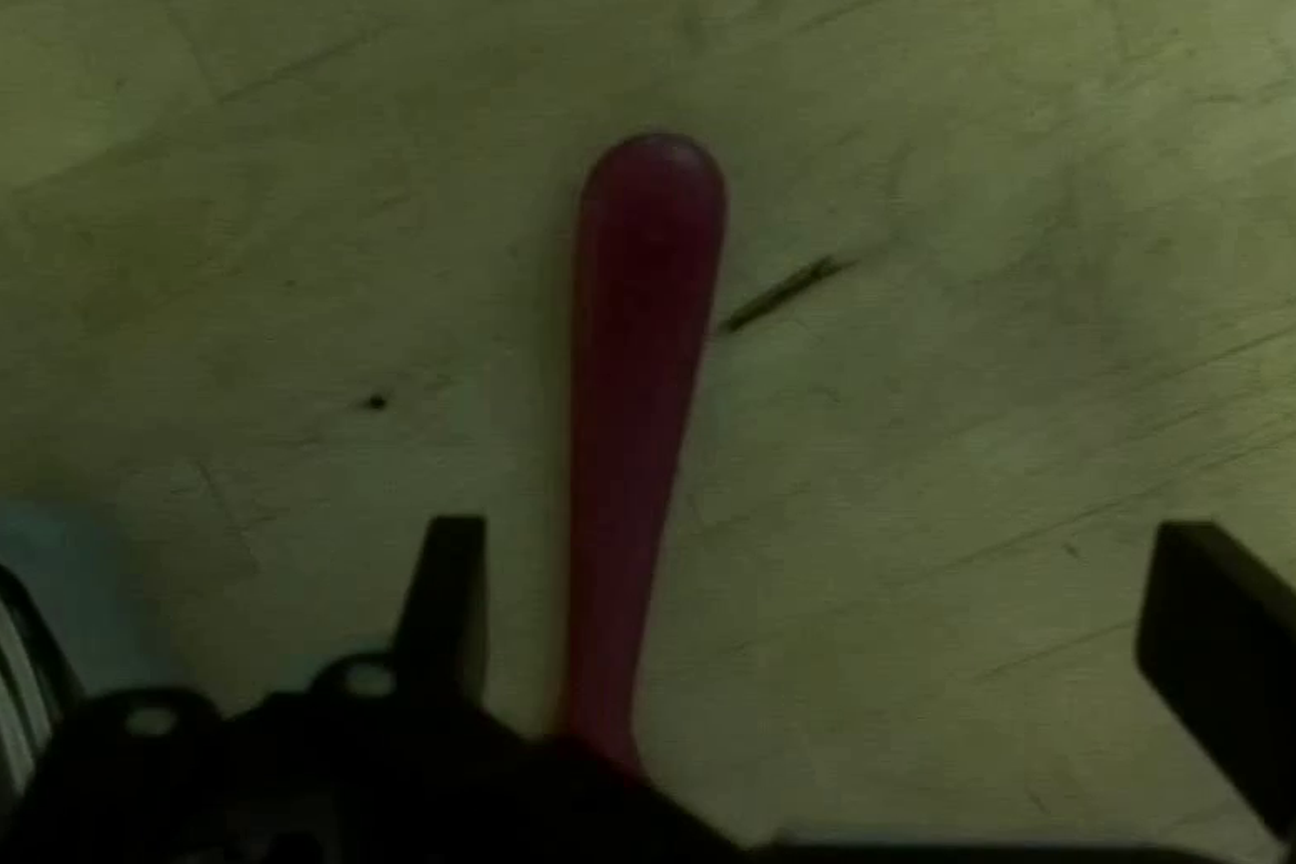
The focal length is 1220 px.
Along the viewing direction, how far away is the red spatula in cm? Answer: 18.2cm
